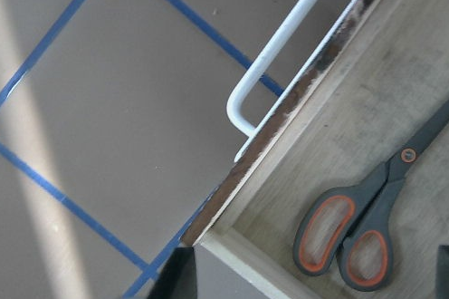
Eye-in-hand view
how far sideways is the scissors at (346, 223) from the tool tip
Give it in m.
right by 0.03

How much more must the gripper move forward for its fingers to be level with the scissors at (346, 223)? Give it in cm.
14

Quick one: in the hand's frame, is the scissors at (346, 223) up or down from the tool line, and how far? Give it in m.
down by 0.05

